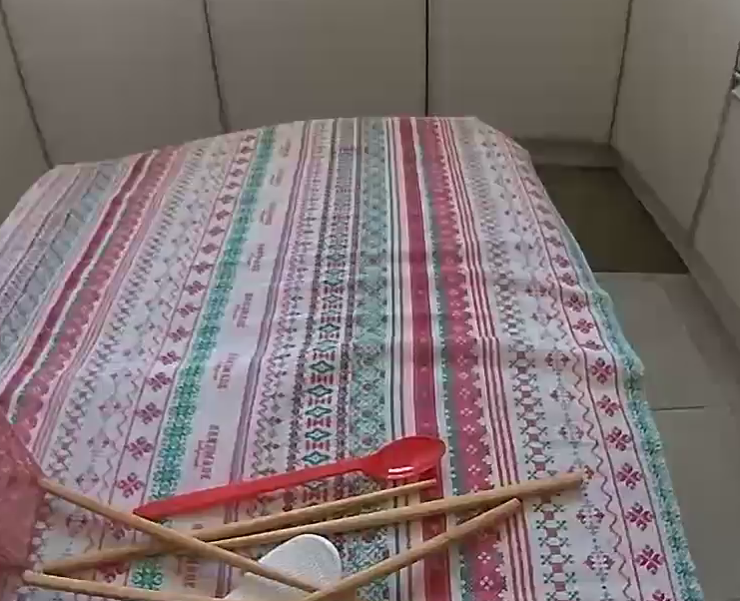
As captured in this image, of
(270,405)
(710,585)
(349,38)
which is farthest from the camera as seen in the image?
(349,38)

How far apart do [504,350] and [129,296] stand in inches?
12.32

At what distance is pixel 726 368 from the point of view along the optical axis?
854 mm

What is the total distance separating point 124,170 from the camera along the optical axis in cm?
68.4

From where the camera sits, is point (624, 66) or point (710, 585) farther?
point (624, 66)

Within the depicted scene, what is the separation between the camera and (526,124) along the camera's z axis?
1.234 meters

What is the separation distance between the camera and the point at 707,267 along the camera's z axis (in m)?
0.918

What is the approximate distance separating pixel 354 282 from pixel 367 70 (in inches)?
30.77

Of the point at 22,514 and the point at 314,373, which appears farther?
the point at 314,373

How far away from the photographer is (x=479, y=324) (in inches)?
17.86

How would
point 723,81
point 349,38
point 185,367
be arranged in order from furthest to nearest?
point 349,38, point 723,81, point 185,367

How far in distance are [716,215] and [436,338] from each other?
2.280ft

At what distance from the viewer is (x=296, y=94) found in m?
1.165

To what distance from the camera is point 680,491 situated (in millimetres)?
689

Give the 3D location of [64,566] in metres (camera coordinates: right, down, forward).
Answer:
(-0.179, 0.147, 0.299)

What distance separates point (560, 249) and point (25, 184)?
1051 millimetres

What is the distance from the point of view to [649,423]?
0.378m

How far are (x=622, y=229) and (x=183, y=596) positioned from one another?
110.3cm

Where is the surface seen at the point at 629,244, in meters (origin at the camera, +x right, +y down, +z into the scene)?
(0.496, -0.127, 1.112)

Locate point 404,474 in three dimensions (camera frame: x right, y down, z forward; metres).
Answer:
(0.021, 0.100, 0.344)

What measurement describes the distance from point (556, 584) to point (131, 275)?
429 mm

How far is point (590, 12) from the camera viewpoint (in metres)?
1.067

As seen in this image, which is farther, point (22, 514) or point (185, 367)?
point (185, 367)
